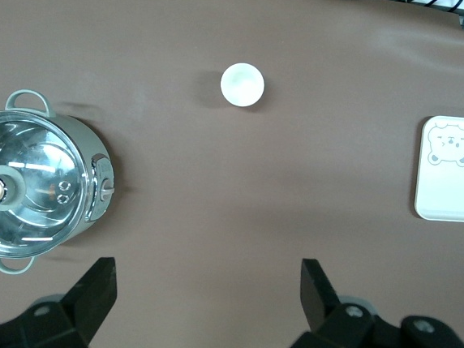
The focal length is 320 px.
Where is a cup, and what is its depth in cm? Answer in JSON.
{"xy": [243, 84], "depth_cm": 57.6}
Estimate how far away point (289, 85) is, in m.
0.65
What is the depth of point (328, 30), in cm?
64.6
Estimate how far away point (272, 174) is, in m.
0.66
